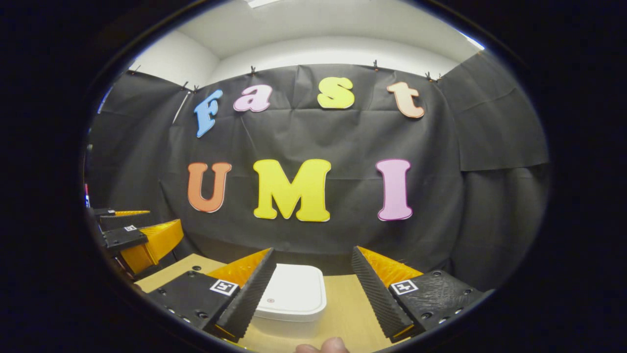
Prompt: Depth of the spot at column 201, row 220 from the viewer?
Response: Around 25.9 in.

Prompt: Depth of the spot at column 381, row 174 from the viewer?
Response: Around 24.7 in.

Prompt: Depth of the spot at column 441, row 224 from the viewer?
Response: Around 22.1 in.

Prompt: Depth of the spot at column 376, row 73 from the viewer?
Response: Around 26.9 in.

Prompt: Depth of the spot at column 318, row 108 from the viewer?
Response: Around 27.4 in.

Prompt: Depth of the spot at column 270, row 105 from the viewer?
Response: Around 28.0 in.

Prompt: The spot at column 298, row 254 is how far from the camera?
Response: Around 24.7 in.

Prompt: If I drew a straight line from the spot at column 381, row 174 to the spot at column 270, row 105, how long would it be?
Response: Around 26.5 in.

